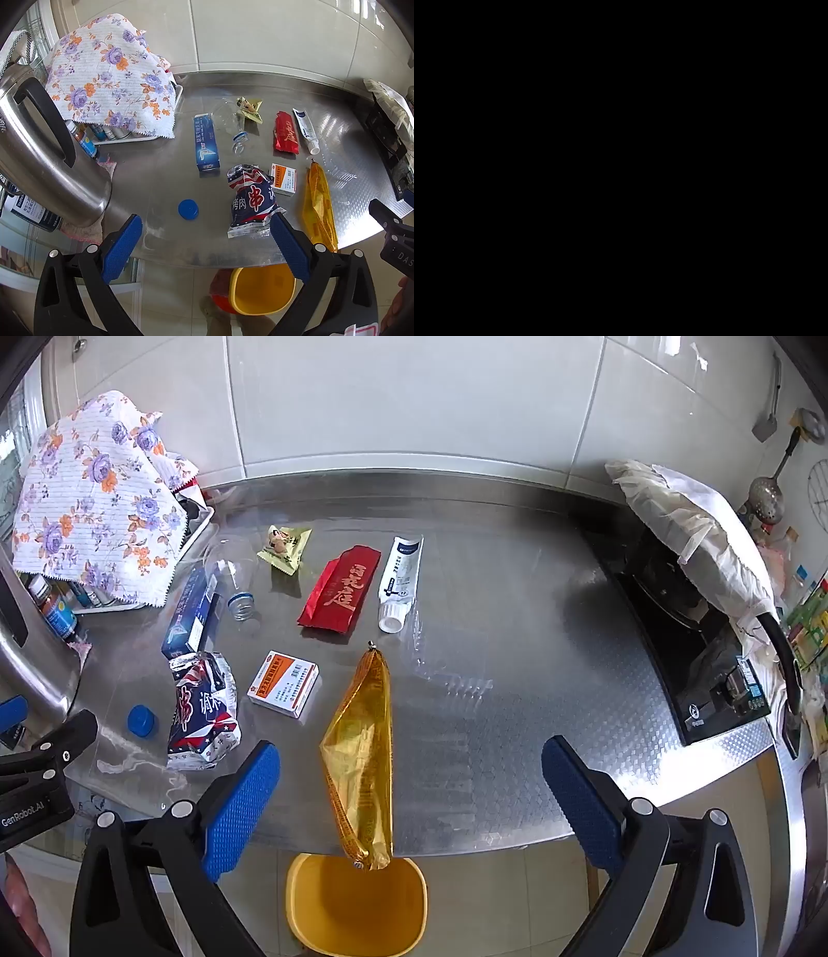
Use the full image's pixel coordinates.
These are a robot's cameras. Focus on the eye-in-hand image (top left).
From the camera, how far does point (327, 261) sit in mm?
51

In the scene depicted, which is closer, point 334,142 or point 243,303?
point 334,142

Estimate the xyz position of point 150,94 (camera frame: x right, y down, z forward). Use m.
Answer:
(-0.128, -0.173, 0.321)

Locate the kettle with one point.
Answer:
(44,144)

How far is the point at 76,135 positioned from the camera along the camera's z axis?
0.276 meters

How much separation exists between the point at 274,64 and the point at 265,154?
0.347 metres

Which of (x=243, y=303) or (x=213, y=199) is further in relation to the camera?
(x=243, y=303)

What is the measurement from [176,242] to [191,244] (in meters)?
0.024

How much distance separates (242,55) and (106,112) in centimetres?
42.4

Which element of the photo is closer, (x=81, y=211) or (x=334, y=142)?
(x=81, y=211)

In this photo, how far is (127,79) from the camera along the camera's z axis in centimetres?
30.1

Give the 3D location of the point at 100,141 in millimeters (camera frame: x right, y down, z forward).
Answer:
(-296, -79, 369)

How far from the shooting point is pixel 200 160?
279 mm

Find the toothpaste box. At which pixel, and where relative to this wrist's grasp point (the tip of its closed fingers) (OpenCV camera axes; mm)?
(205, 143), offset (-1, -83, 167)

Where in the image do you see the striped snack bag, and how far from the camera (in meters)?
(249, 201), 0.205 meters

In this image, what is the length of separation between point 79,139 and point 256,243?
1.397 feet

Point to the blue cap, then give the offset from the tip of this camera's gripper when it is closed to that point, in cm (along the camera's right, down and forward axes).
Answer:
(188, 209), offset (-2.7, 2.9, 11.4)

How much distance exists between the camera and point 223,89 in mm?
465

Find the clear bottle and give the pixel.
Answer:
(233, 127)

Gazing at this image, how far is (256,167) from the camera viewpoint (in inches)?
9.21

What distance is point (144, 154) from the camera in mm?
336

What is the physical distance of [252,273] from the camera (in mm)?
567
